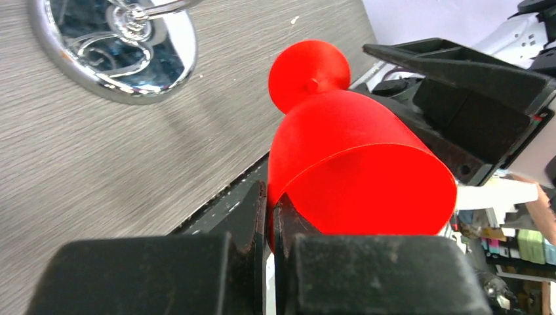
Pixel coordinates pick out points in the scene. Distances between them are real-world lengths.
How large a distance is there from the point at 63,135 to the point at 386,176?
263mm

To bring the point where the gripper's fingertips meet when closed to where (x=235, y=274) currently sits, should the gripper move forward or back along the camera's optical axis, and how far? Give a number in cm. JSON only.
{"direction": "back", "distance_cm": 10.7}

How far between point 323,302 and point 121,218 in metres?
0.283

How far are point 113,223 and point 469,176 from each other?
0.303m

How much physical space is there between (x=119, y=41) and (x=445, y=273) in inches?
12.28

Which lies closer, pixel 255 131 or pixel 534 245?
pixel 255 131

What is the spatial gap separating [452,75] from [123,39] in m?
0.283

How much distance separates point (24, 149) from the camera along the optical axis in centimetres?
22.4

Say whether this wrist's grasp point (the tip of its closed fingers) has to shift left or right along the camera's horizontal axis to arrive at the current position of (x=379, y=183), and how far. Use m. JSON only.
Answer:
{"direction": "right", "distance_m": 0.063}

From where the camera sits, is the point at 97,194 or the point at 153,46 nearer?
the point at 97,194

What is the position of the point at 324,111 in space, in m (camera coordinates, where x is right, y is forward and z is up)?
(0.022, 0.133, 0.022)

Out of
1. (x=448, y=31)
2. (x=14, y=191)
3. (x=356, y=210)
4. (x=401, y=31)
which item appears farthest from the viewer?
(x=401, y=31)

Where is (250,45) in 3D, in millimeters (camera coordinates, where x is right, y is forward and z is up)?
(-39, 404, 161)

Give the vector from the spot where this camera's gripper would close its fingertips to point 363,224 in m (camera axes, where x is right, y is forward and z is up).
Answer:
(0.052, 0.011, -0.019)

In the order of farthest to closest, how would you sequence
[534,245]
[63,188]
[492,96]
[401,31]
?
[534,245] → [401,31] → [63,188] → [492,96]

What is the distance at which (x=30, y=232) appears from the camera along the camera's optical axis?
0.221 meters

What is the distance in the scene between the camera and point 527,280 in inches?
147.09

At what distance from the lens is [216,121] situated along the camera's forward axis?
0.350 meters

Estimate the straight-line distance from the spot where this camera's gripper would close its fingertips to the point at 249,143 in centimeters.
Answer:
23.7

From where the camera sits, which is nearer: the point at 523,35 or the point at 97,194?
the point at 97,194

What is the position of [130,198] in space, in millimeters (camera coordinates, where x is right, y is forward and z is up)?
(-143, 272, -39)

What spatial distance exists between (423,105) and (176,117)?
0.249m

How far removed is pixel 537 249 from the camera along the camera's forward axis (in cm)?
374.5

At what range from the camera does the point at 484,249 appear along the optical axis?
4.023m

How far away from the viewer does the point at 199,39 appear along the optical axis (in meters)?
0.348

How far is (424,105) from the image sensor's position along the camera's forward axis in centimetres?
23.9

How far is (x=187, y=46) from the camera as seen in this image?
31.4 cm
